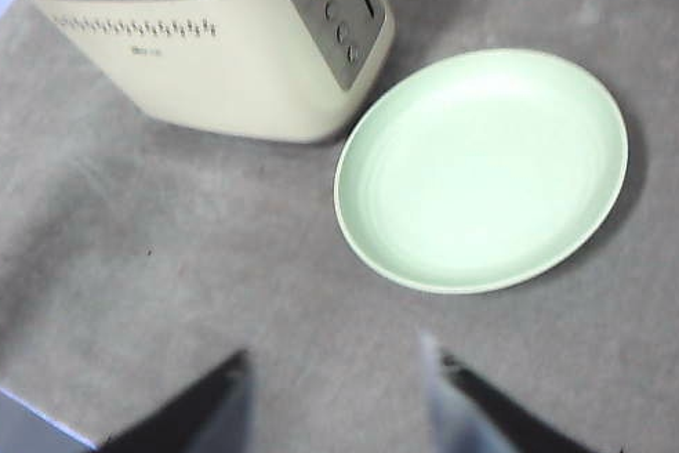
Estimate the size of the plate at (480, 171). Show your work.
Physical size ≈ 19.6 cm
Opposite edges: (347, 238), (616, 103)
Size in pixels = √((616 − 347)² + (238 − 103)²) = 301 px
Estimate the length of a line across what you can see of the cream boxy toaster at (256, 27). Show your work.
Physical size ≈ 26.3 cm
Opposite edges: (58, 27), (394, 27)
Size in pixels = 394 − 58 = 336 px
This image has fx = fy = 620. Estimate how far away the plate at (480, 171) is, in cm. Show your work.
Depth = focal length × physical size ÷ size in pixels = 620 × 19.6 ÷ 301 = 40.4 cm
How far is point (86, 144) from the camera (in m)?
0.640
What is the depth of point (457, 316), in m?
0.401
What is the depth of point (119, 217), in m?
0.570
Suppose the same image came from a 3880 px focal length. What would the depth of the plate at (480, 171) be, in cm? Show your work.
Depth = focal length × physical size ÷ size in pixels = 3880 × 19.6 ÷ 301 = 252.7 cm
